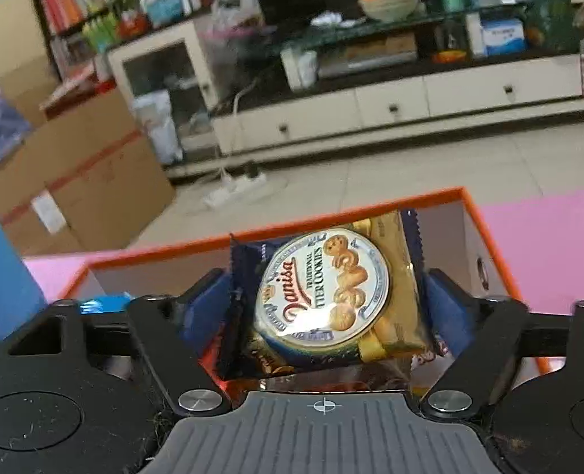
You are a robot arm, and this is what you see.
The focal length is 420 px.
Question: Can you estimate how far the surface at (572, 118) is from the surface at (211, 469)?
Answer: About 1.64 m

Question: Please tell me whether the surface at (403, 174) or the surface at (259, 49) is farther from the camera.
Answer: The surface at (259, 49)

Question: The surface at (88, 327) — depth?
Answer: About 0.09 m

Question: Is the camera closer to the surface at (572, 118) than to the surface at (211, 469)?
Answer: No

